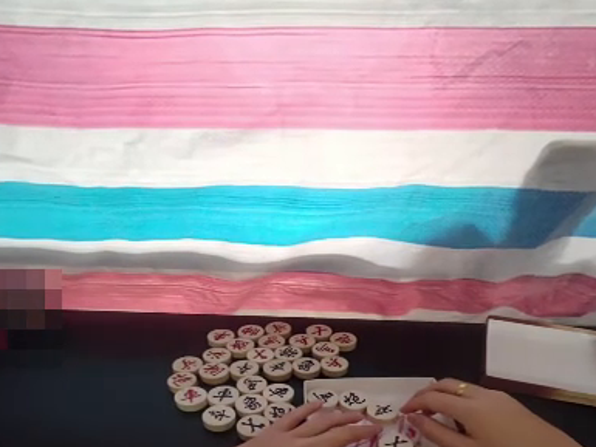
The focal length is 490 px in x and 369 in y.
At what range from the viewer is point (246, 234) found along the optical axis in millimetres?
452

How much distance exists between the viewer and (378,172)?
15.37 inches

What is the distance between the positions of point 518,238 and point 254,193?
229 mm

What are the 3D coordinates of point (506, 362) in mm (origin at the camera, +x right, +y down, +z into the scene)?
(195, 167, 424)

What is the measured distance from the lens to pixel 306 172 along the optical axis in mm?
396

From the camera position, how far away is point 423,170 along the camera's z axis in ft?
1.270

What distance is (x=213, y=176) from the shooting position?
40.4cm

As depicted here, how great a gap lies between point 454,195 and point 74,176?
29.3cm

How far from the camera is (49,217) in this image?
1.520ft

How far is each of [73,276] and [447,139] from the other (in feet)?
1.245

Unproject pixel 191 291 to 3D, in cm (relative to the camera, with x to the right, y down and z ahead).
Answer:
(-11.2, 9.3, 51.9)

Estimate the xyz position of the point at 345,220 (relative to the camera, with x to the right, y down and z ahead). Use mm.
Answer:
(41, -3, 434)

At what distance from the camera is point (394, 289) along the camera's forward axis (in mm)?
483

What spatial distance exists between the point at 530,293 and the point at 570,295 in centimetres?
3.9

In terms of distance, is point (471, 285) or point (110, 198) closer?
point (110, 198)

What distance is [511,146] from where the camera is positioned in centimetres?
37.1

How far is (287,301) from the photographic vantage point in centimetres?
52.9

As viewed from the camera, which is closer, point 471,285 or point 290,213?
point 290,213

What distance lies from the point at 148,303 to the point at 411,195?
32.8 cm

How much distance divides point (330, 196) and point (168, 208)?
0.450 feet
